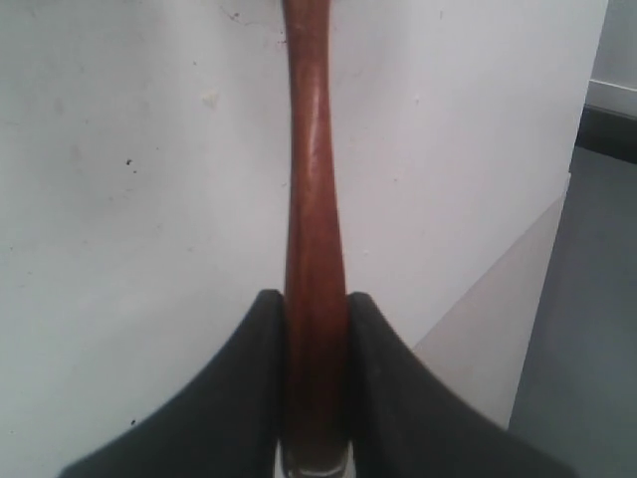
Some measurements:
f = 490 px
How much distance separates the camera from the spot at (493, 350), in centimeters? 77.8 centimeters.
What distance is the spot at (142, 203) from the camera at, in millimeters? 239 millimeters.
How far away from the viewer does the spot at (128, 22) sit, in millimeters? 203 millimeters.
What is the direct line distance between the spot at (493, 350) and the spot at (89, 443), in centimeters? 65.3 centimeters.
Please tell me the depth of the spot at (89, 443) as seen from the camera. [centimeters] 27.1 centimeters.
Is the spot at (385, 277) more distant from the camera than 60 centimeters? No.
